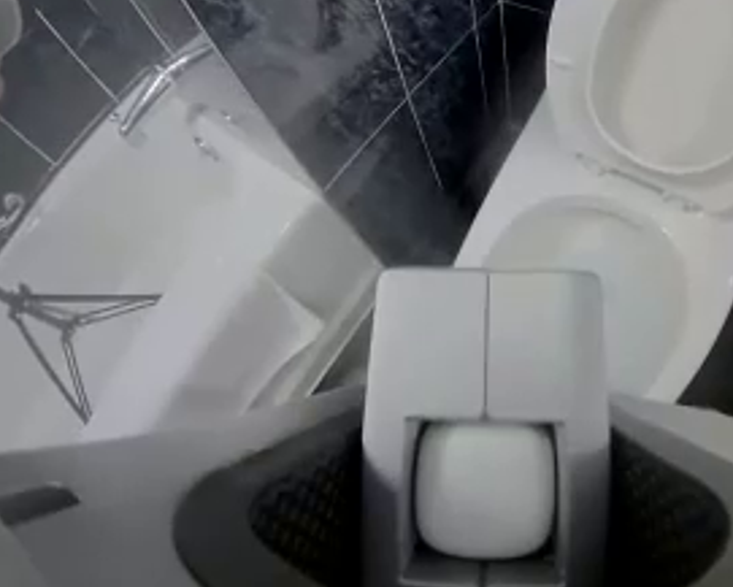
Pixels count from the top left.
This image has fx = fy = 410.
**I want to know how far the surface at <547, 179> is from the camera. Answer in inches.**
22.4 inches.

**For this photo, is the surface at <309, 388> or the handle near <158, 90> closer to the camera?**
The handle near <158, 90>.

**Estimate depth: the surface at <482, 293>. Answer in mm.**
78 millimeters.

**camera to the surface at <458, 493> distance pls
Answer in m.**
0.084 meters.

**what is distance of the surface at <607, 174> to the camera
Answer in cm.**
53.4 centimeters.

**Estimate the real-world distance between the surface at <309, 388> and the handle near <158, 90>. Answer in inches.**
28.1 inches.

